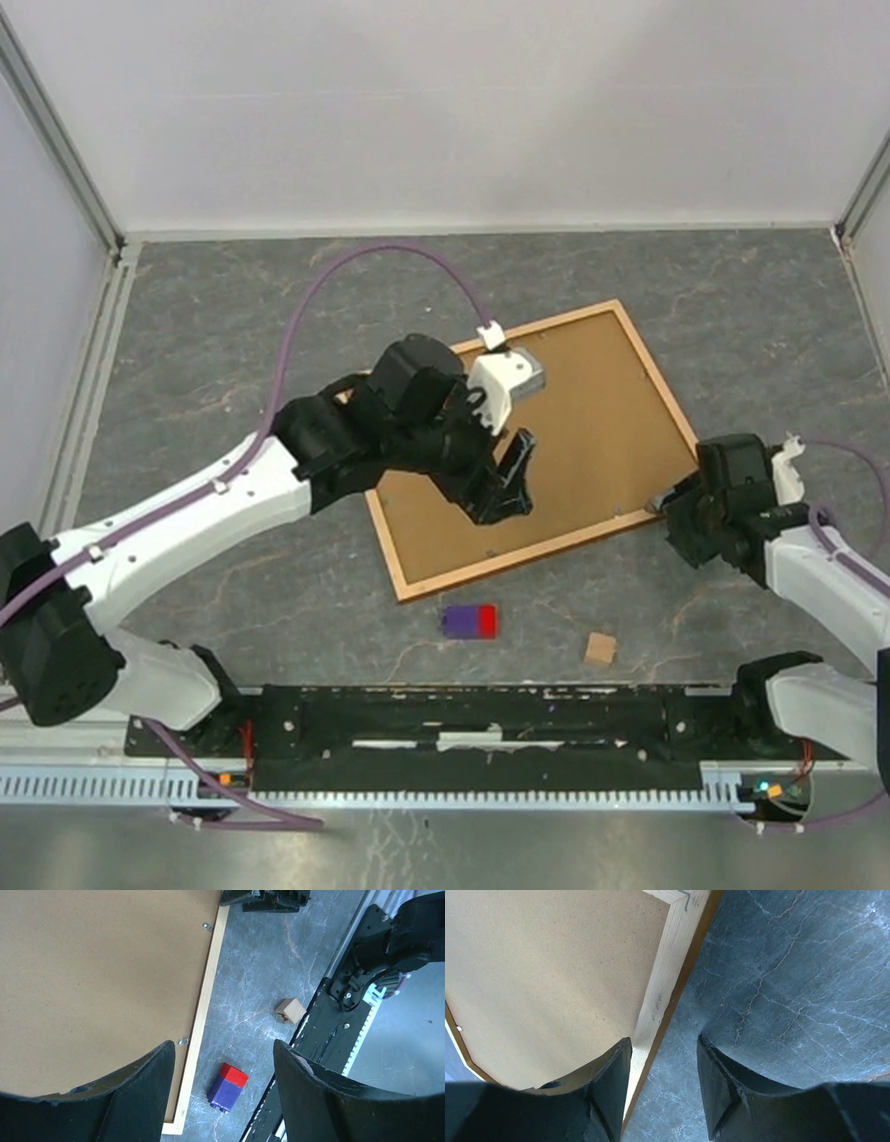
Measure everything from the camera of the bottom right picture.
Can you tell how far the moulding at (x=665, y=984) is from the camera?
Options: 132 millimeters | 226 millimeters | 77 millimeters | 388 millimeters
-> 132 millimeters
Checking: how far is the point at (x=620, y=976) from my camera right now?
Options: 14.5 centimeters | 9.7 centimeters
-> 14.5 centimeters
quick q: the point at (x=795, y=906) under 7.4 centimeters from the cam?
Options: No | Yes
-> No
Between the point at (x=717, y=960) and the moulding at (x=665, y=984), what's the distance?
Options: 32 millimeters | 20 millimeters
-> 32 millimeters
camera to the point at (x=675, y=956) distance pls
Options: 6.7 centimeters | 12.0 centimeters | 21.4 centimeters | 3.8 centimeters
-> 12.0 centimeters
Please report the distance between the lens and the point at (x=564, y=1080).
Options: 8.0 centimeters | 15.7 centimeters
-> 8.0 centimeters
